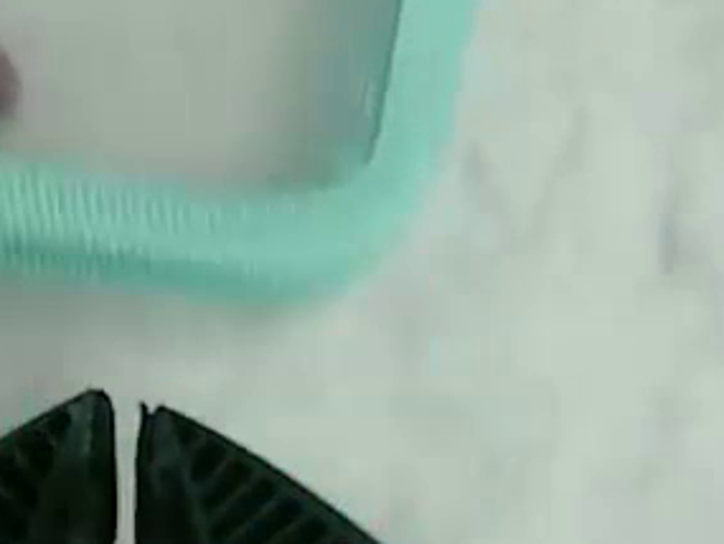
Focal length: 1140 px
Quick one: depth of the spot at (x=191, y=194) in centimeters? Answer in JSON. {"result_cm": 16.8}
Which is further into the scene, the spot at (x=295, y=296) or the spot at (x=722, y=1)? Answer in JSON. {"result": "spot at (x=722, y=1)"}
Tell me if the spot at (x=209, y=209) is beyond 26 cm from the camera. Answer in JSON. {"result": false}
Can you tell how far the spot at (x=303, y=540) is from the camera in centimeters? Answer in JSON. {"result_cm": 11.1}
